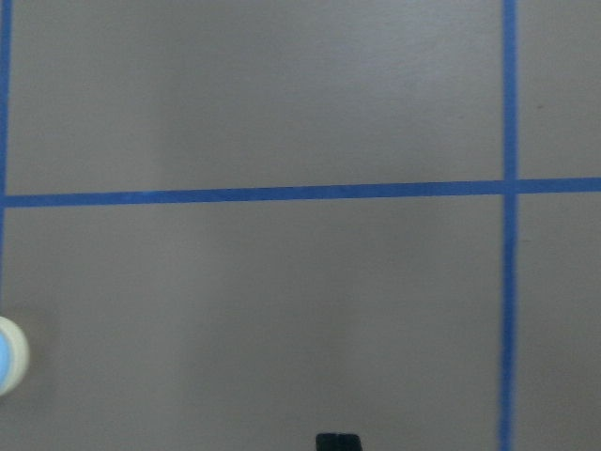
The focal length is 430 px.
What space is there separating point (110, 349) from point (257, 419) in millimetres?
127

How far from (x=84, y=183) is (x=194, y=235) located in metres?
0.10

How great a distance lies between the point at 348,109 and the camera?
329mm

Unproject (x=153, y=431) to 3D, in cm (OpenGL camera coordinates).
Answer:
(-11.3, -15.9, -33.2)

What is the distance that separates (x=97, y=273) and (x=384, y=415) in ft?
0.81

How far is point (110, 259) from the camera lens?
342mm

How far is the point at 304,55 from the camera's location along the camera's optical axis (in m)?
0.33

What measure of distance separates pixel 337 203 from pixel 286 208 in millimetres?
39

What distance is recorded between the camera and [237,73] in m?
0.34

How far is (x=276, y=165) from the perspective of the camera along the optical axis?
33.2 cm

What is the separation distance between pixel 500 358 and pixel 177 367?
0.24 metres

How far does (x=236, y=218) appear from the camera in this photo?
13.13 inches

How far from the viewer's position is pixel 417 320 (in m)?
0.32

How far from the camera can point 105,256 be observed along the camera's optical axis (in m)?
0.34

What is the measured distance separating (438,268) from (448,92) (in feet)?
0.43

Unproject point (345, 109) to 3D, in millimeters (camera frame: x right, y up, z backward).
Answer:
(34, 87, -329)

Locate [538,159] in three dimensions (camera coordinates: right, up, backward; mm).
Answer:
(173, 47, -315)

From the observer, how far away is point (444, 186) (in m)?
0.32

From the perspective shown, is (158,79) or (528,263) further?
(158,79)
